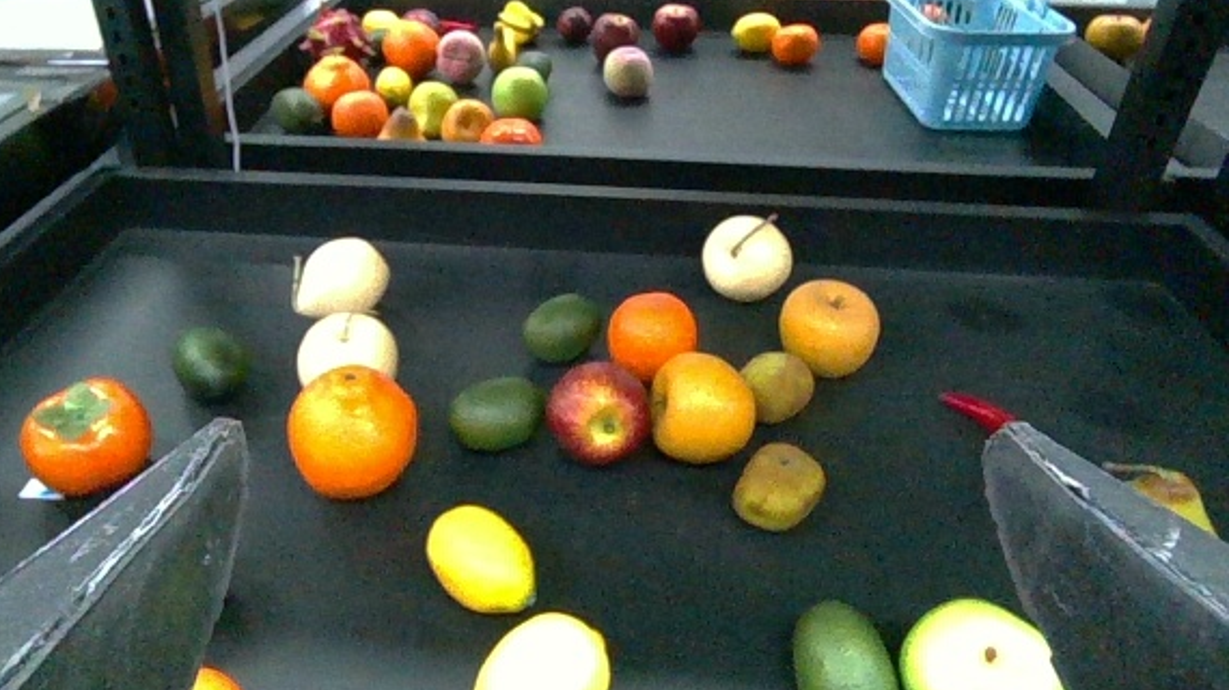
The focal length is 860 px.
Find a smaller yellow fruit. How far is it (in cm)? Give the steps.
Location: (479, 557)
Edges: (427, 559), (533, 559)
Size in the image = 533 - 427 = 106 px
True size: about 7.2 cm
Distance from the camera = focal length * true size / size in the image = 860 * 7.2 / 106 = 58.4 cm
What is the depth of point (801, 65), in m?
1.586
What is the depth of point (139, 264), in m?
0.967
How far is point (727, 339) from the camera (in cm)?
83.8
